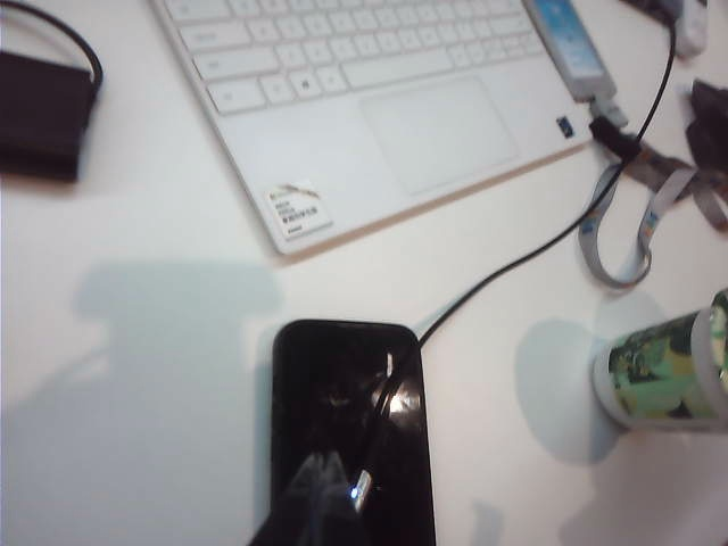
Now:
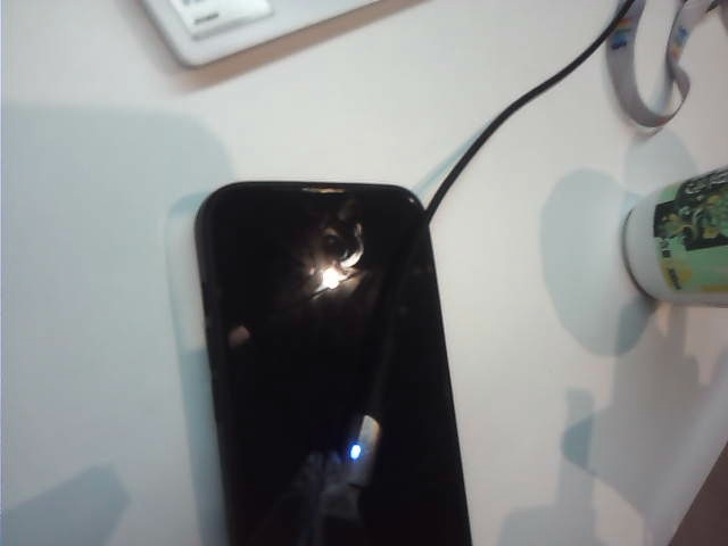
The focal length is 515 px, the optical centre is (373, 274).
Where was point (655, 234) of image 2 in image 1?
[609, 371]
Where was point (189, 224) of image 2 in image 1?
[270, 343]
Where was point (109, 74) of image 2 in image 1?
[240, 259]
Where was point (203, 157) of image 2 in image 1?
[283, 304]
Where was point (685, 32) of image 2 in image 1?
[656, 217]
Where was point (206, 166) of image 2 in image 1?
[284, 309]
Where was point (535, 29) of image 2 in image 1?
[516, 221]
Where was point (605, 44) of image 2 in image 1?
[578, 228]
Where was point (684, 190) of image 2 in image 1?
[631, 338]
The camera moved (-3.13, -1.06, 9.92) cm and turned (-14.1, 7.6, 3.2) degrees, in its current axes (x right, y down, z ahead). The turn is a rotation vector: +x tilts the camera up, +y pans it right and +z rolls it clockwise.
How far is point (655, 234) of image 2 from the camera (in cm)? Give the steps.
Match in image 1: (609, 371)
Lens distortion: small
With the camera's turn undone = (609, 371) rotated by (14.1, -7.6, -3.2) degrees = (529, 231)
Parallax in x = 529 − 655 = -126 px
Pixels from centre = 529 − 373 = 156 px
Depth = (focal length × move right − pixels from centre × move ahead) ÷ parallax = (515 × (-3.13) − 156 × 9.92) ÷ (-126) = (-1611.95 − 1547.52) ÷ (-126) = -3159.47 ÷ (-126) = 25.1 cm
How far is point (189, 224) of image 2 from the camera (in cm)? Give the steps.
Match in image 1: (270, 343)
Lens distortion: small
With the camera's turn undone = (270, 343) rotated by (14.1, -7.6, -3.2) degrees = (197, 223)
Parallax in x = 197 − 189 = 8 px, too small to triangulate
Depth ≈ 14.8 cm
